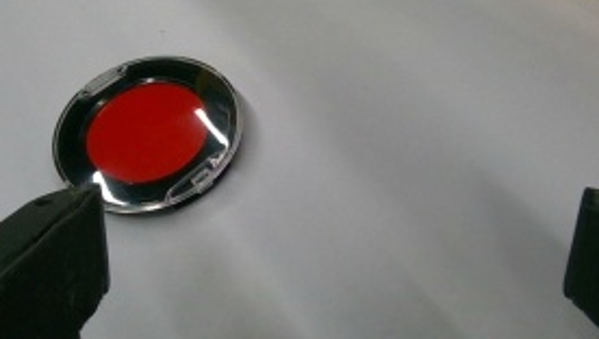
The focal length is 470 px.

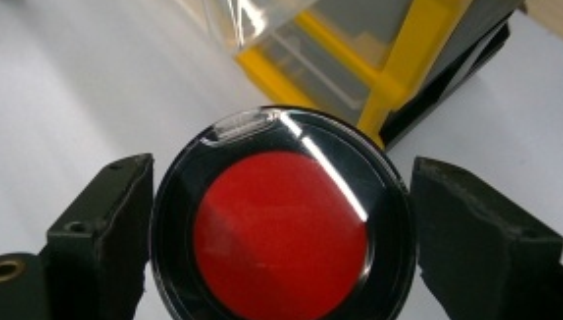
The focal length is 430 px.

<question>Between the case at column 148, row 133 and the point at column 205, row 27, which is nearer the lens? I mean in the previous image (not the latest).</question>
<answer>case at column 148, row 133</answer>
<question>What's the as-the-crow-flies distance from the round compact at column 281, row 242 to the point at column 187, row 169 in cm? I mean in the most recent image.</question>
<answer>2.3</answer>
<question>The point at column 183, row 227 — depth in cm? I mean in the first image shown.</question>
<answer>14.3</answer>
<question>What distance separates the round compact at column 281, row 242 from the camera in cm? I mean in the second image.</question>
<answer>8.4</answer>
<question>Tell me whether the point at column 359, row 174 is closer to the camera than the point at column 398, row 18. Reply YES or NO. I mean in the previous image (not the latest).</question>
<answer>YES.</answer>
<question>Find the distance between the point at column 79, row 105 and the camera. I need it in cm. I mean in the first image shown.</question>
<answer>15.8</answer>
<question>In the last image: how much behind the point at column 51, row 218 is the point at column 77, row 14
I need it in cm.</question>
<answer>7.1</answer>
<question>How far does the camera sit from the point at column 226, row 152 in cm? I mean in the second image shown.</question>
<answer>8.6</answer>
